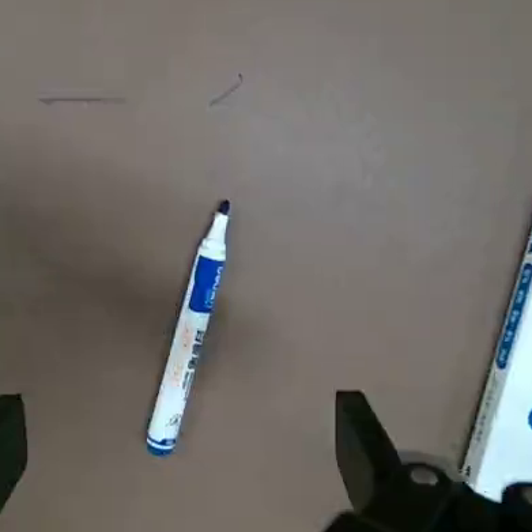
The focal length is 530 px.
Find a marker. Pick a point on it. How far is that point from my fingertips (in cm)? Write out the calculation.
Where the fingertips would meet: at (185, 396), depth ≈ 15.6 cm
Marker: at (207, 270), depth ≈ 26.6 cm
Forward = object depth − fingertip depth = 26.6 − 15.6 = 11.0 cm
Right of the fingertips ≈ 0.5 cm
Down from the fingertips ≈ -2.5 cm
Total distance = √(forward² + right² + down²) = √(11.0² + 0.5² + (-2.5)²) = 11.3 cm
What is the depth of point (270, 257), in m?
0.279
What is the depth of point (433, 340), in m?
0.285
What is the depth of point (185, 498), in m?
0.285
